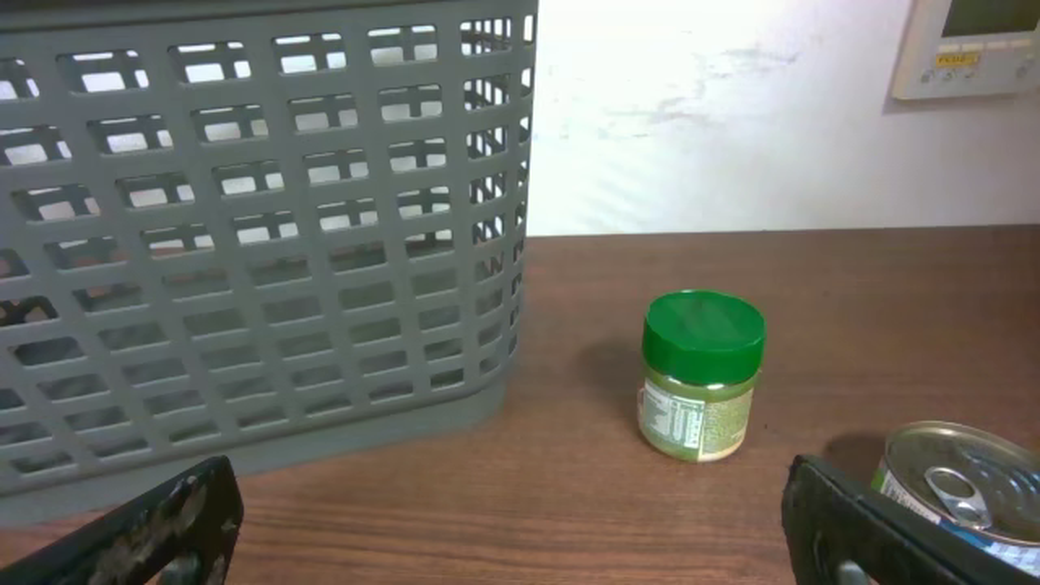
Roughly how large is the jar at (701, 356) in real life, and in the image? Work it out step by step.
Physical size ~ 10.1 cm
Endpoints: (691, 461), (708, 291)
Size in the image = sqrt((708 - 691)**2 + (461 - 291)**2) = 171 px
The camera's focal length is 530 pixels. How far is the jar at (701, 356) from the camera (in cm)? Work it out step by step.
Depth = focal length * physical size / size in the image = 530 * 10.1 / 171 = 31.3 cm
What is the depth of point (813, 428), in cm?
33.3
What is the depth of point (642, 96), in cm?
54.7
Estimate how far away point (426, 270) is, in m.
0.268
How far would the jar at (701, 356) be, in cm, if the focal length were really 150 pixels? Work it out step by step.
Depth = focal length * physical size / size in the image = 150 * 10.1 / 171 = 8.9 cm
